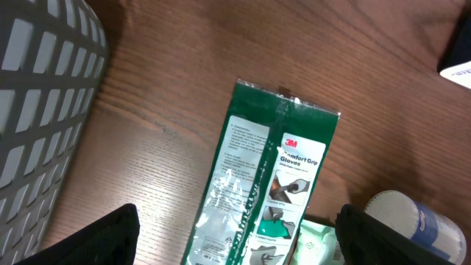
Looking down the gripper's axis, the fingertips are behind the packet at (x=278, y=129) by 199 millimetres.
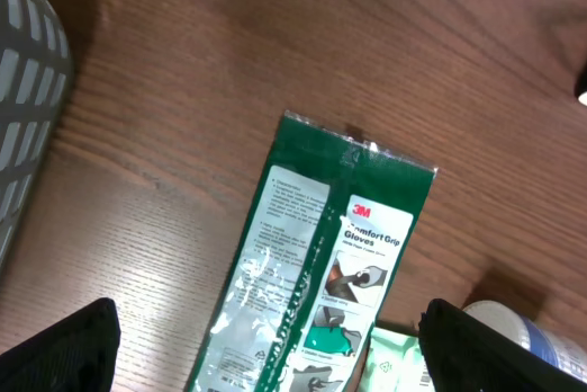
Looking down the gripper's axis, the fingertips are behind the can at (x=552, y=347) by 132 millimetres.
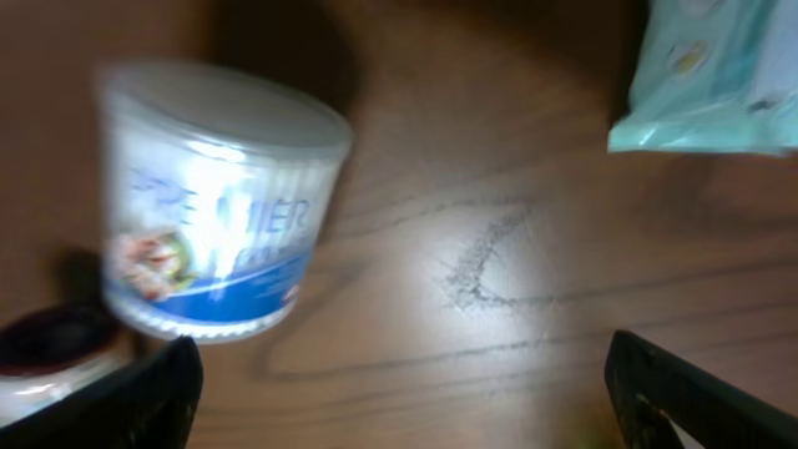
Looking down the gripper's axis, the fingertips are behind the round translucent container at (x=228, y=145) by 48 millimetres.
